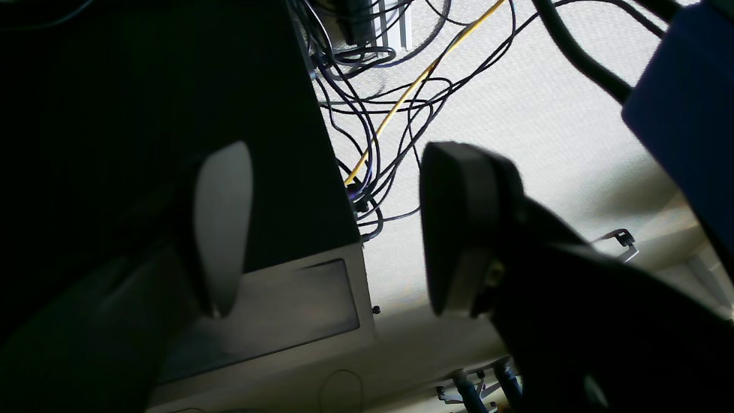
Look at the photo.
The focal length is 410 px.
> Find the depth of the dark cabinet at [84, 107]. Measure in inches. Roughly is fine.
It's roughly 15 inches from the lens.
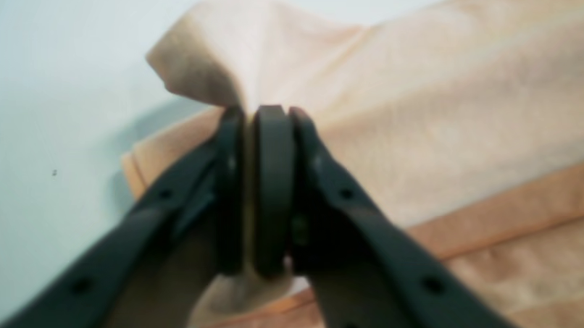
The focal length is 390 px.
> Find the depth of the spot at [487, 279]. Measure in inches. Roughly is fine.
It's roughly 6 inches from the lens.
